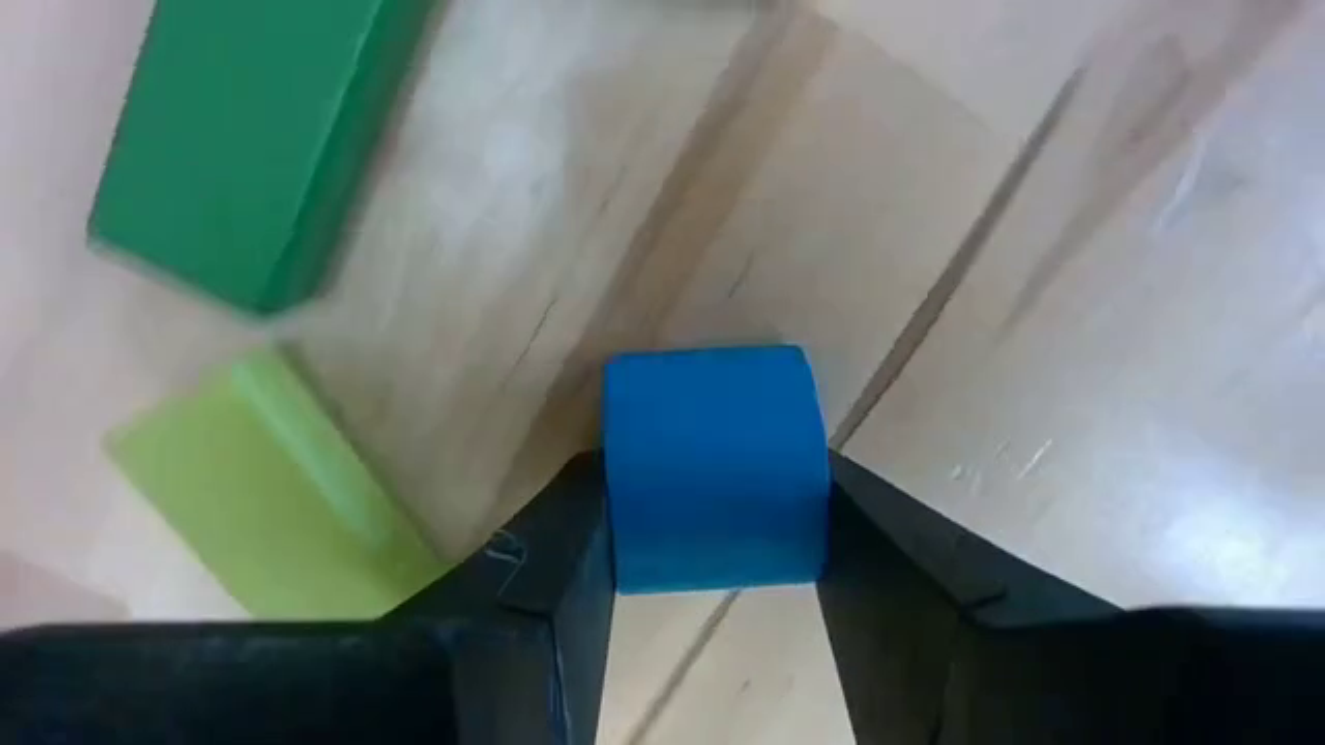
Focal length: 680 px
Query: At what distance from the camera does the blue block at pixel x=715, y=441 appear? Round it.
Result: ~9 centimetres.
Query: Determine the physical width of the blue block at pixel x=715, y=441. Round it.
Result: ~3 centimetres.
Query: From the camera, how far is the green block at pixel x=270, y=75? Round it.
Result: ~8 centimetres.
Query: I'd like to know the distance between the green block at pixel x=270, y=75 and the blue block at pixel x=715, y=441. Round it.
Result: ~7 centimetres.
